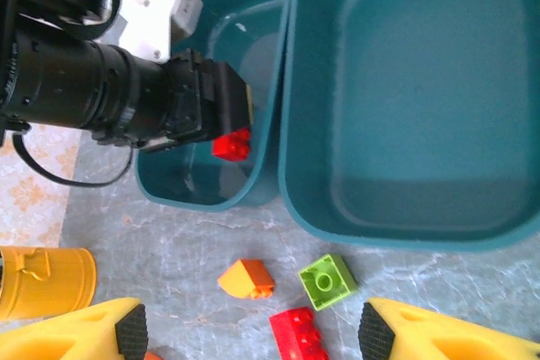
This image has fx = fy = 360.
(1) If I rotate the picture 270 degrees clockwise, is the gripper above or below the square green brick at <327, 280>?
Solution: Below.
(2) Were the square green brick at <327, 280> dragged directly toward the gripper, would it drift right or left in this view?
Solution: Left.
